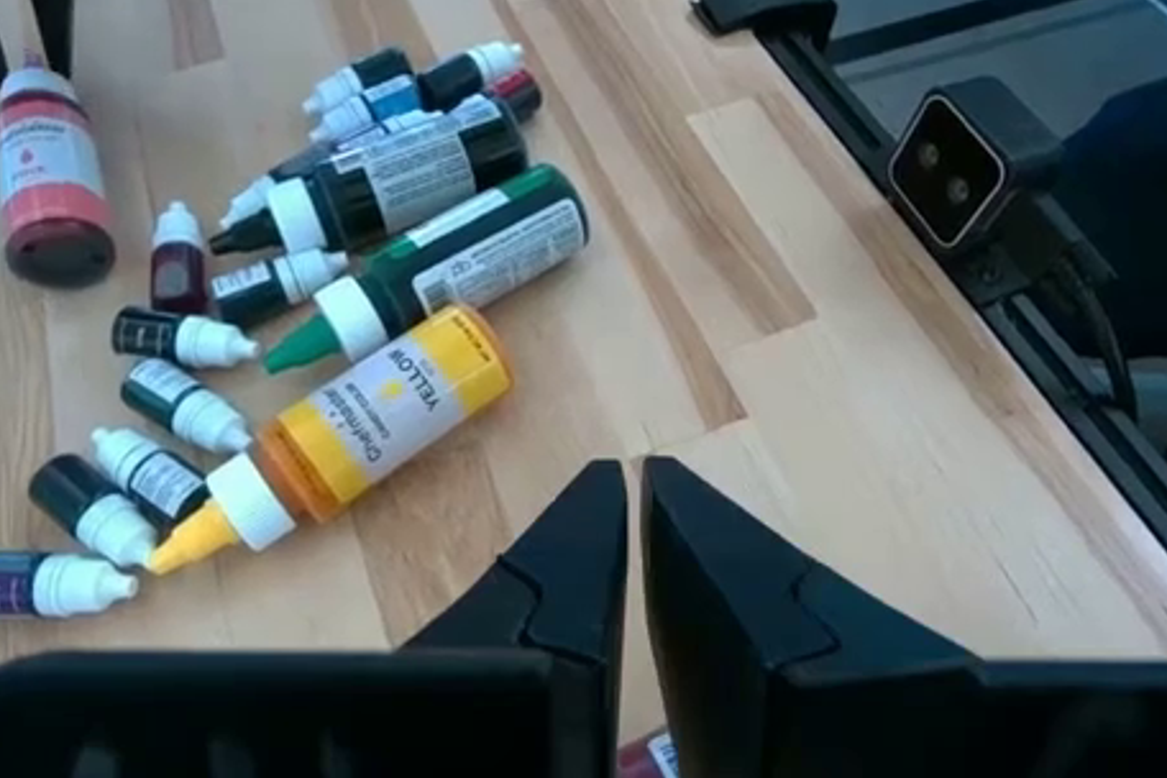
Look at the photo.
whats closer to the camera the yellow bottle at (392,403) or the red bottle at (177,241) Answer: The yellow bottle
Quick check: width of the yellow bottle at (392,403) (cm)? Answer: Approximately 3.3 cm
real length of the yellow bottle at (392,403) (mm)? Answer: Approximately 119 mm
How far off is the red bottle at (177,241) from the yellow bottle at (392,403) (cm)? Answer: Approximately 11.7 cm
